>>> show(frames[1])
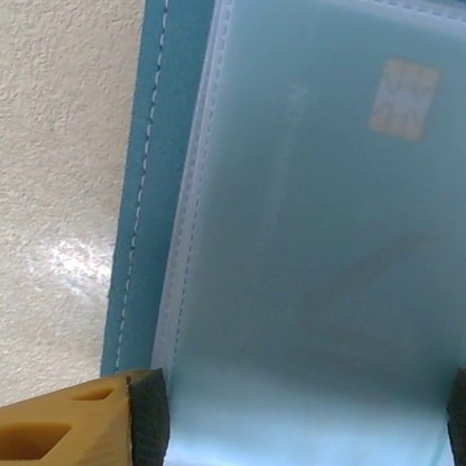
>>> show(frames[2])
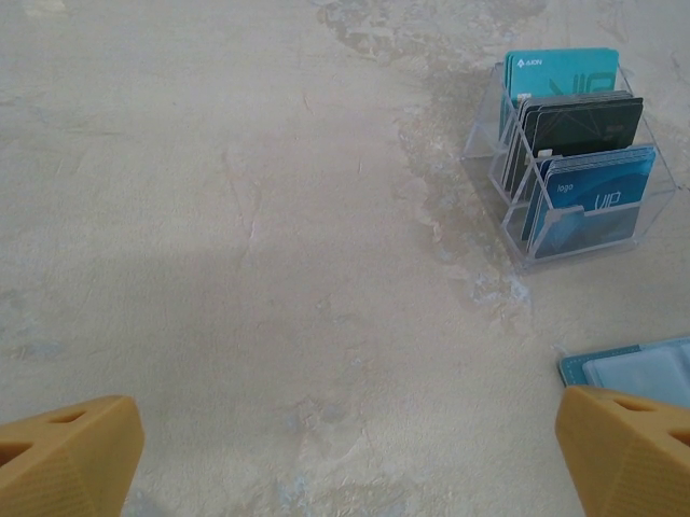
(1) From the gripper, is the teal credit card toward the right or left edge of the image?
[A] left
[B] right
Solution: [B]
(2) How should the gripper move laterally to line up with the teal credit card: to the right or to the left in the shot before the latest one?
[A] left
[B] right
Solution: [B]
